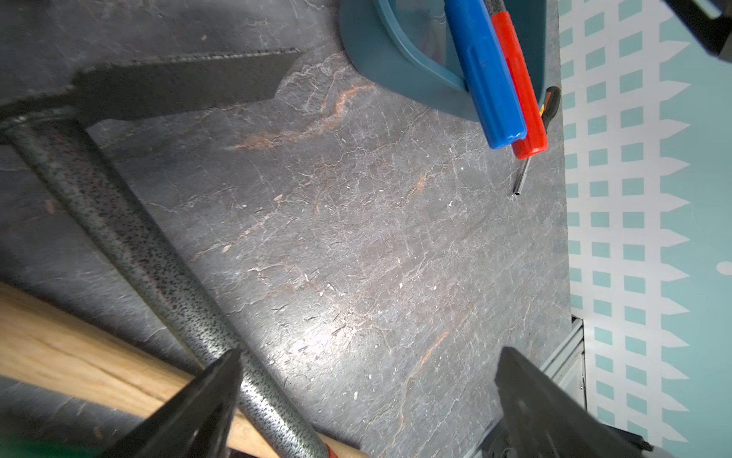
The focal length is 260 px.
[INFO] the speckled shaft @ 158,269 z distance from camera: 119 mm
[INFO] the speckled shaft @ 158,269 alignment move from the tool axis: 98 mm to the left and 16 mm up
